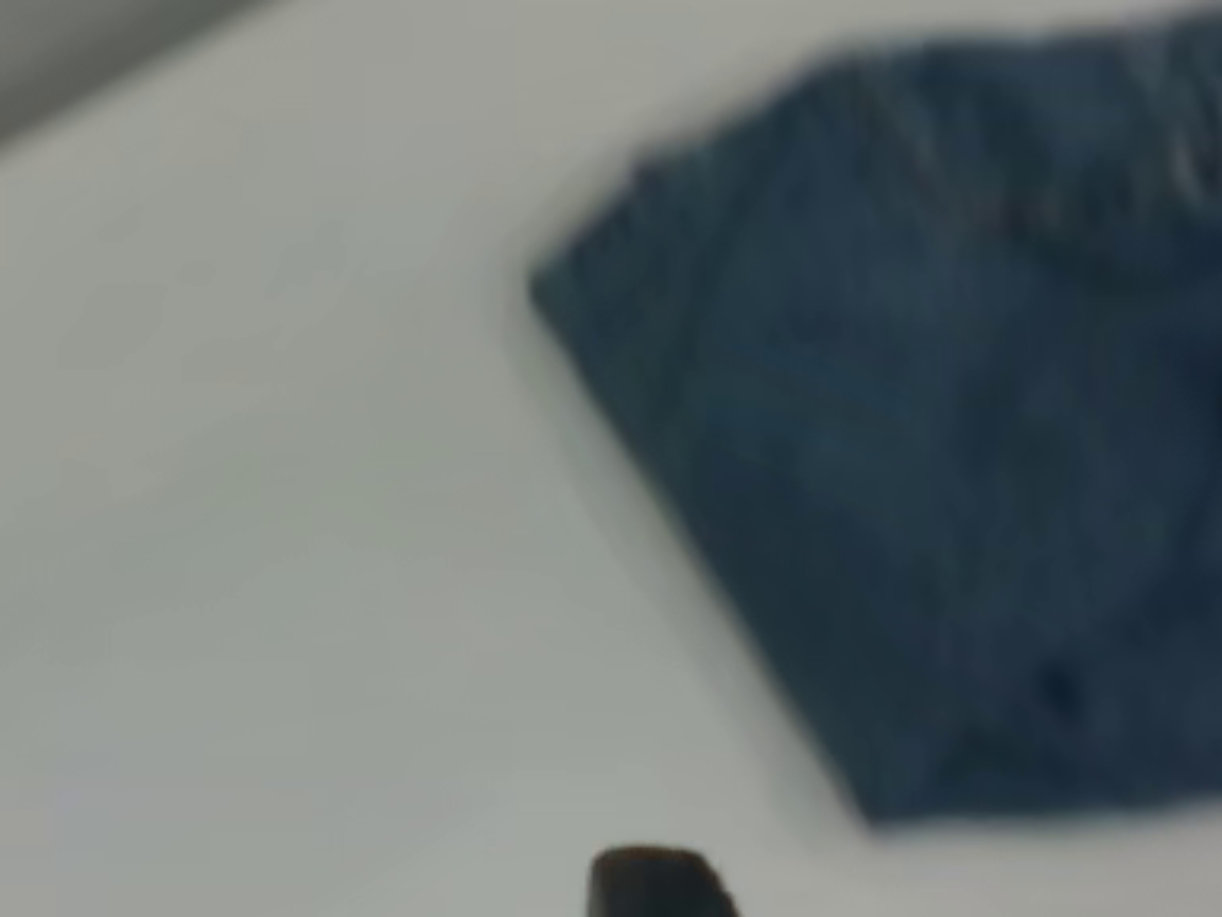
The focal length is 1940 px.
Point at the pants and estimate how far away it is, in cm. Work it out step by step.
Position in the image: (981, 507)
Edges: (916, 47), (1034, 815)
Apparent span = sqrt((1034 - 916)**2 + (815 - 47)**2) = 777 px
Physical span ~ 24.9 cm
Distance from the camera = focal length * physical span / apparent span = 1940 * 24.9 / 777 = 62.2 cm
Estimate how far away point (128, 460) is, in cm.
64.8
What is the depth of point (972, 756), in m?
0.548
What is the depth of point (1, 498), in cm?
65.1
